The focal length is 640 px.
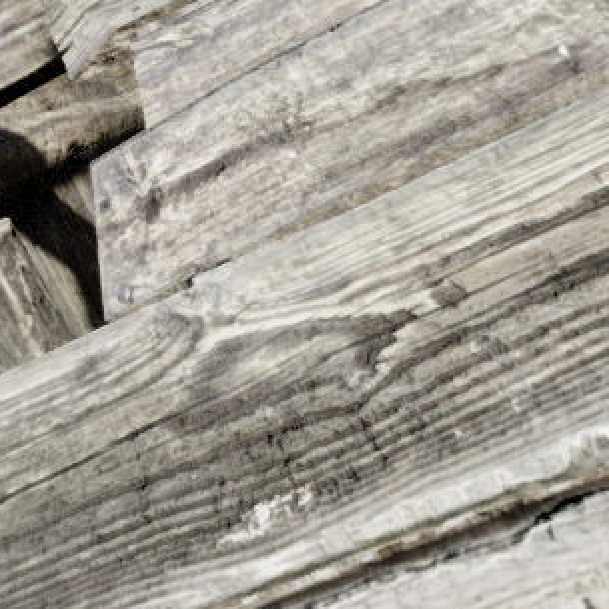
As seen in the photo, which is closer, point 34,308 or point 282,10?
point 282,10

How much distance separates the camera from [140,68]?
1830 mm

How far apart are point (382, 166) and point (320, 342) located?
0.39 m

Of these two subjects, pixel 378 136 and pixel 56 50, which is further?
pixel 56 50

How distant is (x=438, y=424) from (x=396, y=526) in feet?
0.48

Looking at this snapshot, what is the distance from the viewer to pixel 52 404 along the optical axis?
1.17 m

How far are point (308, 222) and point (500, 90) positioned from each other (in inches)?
17.4

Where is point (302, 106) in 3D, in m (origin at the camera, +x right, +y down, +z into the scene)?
(-0.01, -0.45, 1.40)

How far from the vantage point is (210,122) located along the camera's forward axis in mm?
1489

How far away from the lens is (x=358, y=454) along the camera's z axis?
917 mm

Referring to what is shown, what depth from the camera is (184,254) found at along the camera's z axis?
4.20ft

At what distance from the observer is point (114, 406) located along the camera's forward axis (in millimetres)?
1118

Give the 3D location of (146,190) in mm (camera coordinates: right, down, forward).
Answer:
(-371, -269, 1444)

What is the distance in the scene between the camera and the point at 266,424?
0.99 metres

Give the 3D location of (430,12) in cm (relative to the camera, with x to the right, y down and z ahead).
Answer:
(28, -67, 142)

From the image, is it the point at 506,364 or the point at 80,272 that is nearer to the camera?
the point at 506,364

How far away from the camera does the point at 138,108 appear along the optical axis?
6.83m

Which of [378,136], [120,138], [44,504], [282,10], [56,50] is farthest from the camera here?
[120,138]

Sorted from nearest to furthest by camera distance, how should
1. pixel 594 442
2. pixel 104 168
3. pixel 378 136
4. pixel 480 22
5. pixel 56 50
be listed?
pixel 594 442, pixel 378 136, pixel 480 22, pixel 104 168, pixel 56 50

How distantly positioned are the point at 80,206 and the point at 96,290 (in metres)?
0.73

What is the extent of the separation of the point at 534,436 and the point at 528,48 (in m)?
0.79

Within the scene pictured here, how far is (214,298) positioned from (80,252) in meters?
3.23

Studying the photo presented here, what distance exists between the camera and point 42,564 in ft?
3.27
